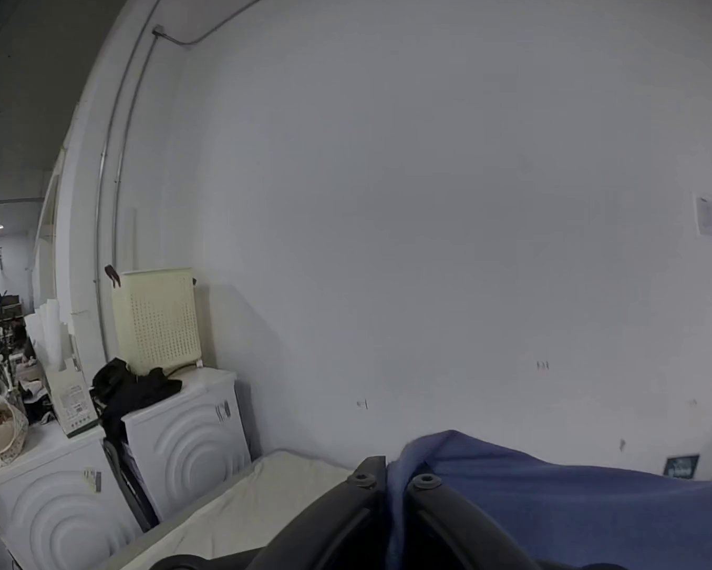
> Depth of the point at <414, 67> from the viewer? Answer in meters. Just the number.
0.927
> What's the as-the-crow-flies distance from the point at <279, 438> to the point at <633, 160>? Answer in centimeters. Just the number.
180.4
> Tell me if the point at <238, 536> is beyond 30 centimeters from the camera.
yes
